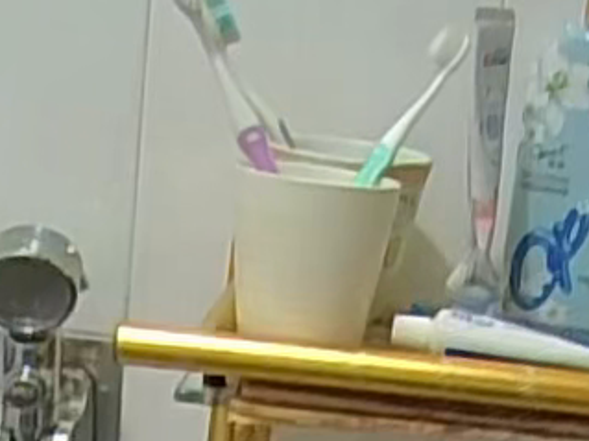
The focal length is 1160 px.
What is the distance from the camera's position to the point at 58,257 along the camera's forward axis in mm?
656

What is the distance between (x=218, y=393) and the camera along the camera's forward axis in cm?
54.8

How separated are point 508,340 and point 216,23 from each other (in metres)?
0.223

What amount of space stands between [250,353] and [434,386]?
82 millimetres

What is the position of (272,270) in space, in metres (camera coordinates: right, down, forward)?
(-0.010, 0.023, 0.527)

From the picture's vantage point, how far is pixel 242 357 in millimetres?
508

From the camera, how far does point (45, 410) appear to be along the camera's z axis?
679 millimetres

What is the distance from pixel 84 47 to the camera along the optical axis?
3.390 feet

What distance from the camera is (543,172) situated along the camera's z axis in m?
0.644

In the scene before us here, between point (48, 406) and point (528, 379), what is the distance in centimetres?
30.7

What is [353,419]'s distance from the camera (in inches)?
20.10

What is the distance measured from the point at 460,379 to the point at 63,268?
256mm

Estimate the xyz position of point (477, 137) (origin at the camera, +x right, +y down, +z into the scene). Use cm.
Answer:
(9.2, -4.2, 58.2)

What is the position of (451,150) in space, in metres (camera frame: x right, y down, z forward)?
(0.085, -0.038, 0.628)

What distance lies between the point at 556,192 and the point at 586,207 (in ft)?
0.061

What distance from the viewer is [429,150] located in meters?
0.623

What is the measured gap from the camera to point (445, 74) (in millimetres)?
577
